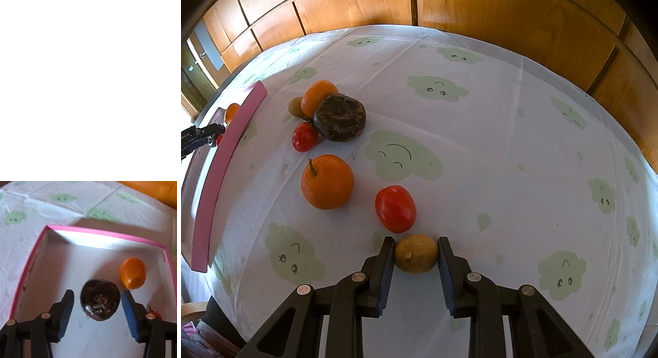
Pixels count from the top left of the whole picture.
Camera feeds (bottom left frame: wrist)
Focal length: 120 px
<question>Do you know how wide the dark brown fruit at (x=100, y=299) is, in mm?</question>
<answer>39 mm.</answer>
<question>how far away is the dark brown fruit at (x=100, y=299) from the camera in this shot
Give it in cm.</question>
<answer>10.9 cm.</answer>
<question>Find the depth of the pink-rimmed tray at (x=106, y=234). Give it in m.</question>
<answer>0.164 m.</answer>
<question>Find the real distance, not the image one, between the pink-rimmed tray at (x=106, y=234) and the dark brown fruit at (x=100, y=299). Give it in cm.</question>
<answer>9.2 cm.</answer>
